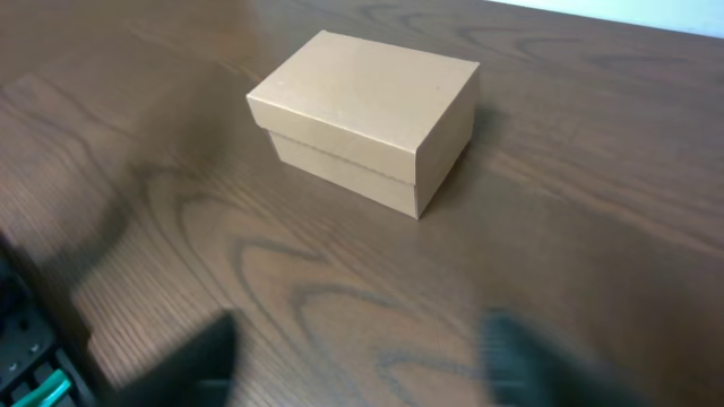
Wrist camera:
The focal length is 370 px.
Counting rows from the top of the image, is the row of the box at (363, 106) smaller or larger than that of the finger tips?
The row number is smaller for the box at (363, 106).
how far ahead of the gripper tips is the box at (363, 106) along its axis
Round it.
27 cm along the approach axis.
